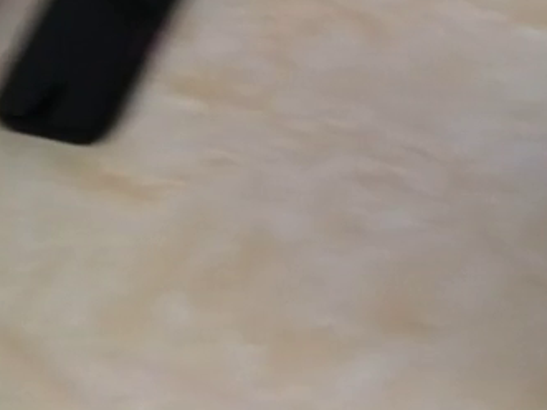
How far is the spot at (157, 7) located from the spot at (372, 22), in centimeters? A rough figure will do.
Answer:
10
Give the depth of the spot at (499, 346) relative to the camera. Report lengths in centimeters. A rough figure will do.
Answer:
27
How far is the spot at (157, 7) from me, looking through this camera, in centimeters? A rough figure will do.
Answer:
38
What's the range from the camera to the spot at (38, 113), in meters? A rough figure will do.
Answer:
0.38
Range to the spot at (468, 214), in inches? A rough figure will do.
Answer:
11
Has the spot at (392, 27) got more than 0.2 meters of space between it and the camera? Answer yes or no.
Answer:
yes
